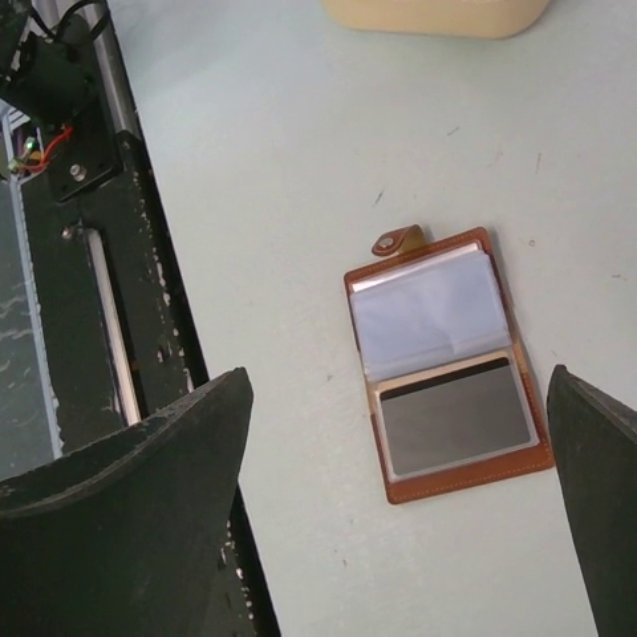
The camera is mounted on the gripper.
**Depth to the card holder at (458,425), please. I need it in cm. Round it.**
About 35 centimeters

**Relative to my fingertips, how far to the side is the card holder at (458,425) (cm)? Round it.**
Right: 4 centimeters

